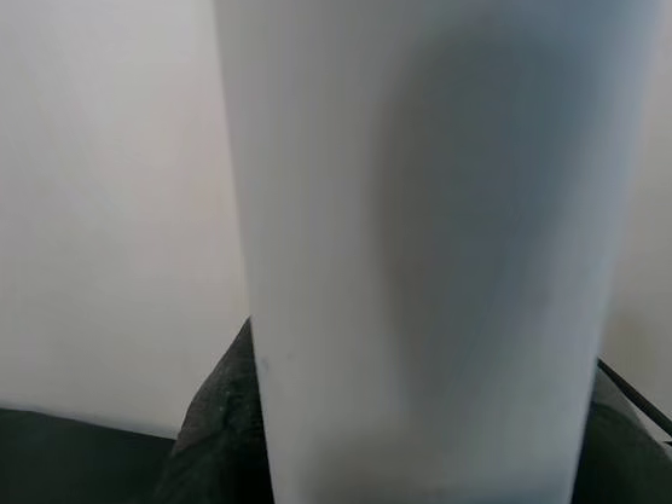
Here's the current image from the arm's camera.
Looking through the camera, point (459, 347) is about 6.2cm away.
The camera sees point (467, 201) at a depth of 5.6cm.
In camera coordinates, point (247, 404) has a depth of 6.9cm.
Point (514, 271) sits 6.0cm from the camera.
